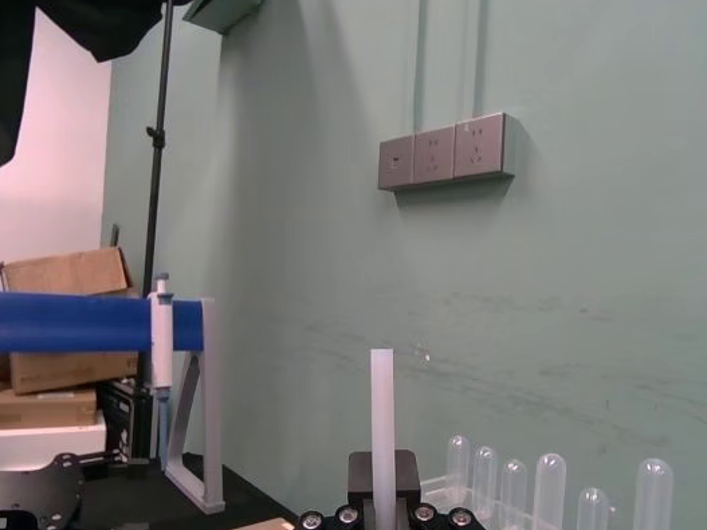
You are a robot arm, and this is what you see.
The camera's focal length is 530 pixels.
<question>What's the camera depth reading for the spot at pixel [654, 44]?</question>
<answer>0.65m</answer>
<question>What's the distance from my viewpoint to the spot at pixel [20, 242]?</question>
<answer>2.29m</answer>
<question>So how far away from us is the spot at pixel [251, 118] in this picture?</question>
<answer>1.42m</answer>
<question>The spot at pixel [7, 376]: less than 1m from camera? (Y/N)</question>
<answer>N</answer>
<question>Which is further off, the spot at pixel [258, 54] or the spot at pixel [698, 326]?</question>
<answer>the spot at pixel [258, 54]</answer>
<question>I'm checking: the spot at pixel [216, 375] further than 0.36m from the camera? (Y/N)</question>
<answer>Y</answer>
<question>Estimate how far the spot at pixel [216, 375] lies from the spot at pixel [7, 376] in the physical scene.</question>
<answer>1.64m</answer>
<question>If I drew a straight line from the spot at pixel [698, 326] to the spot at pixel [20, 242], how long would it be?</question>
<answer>2.52m</answer>
